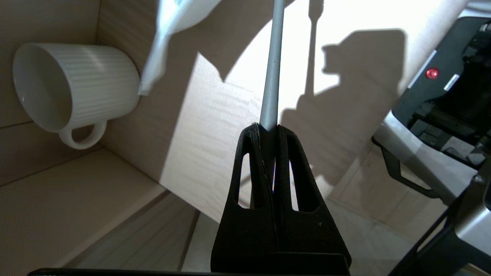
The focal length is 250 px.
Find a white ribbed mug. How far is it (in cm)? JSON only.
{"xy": [73, 92], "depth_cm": 23.6}
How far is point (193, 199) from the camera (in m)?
0.347
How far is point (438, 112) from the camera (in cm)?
66.9
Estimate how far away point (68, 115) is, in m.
0.278
